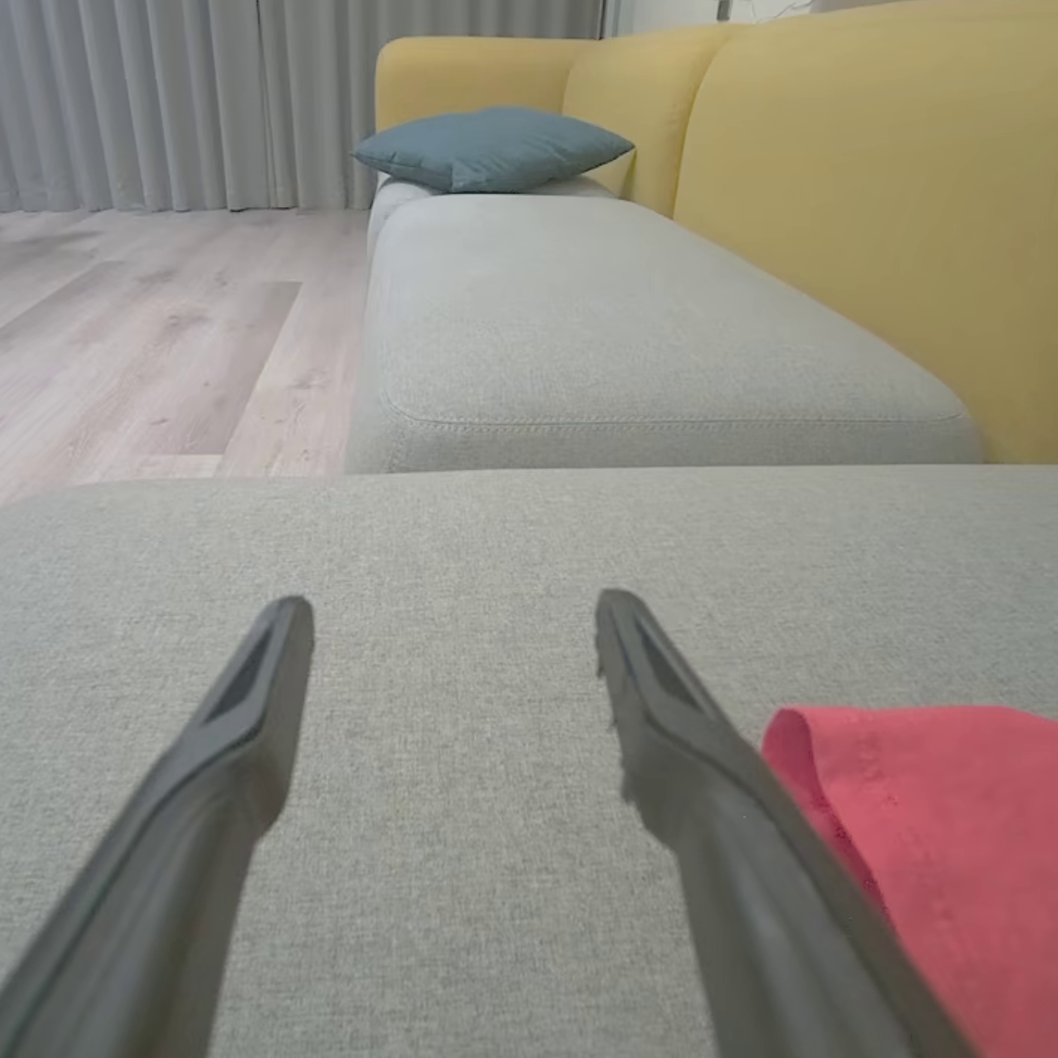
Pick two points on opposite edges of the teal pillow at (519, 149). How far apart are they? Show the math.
Actual size ≈ 63.7 cm
Opposite edges: (355, 149), (631, 149)
Size in pixels = 631 - 355 = 276 px
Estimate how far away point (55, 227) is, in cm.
299.1
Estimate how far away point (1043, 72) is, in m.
0.618
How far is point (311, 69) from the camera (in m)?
3.145
